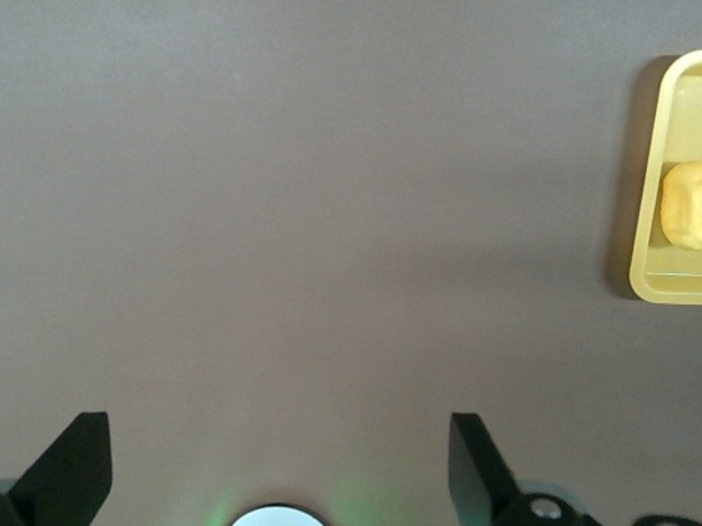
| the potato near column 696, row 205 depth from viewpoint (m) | 0.589 |
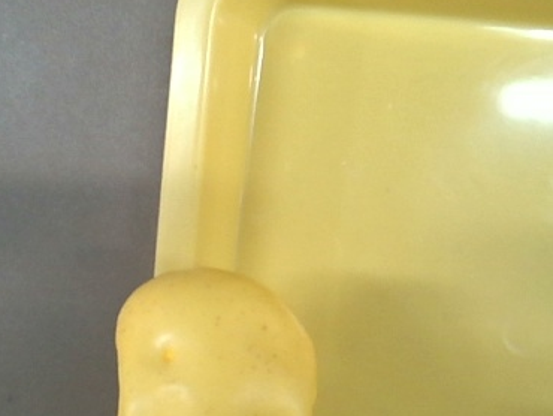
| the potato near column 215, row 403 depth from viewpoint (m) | 0.127 |
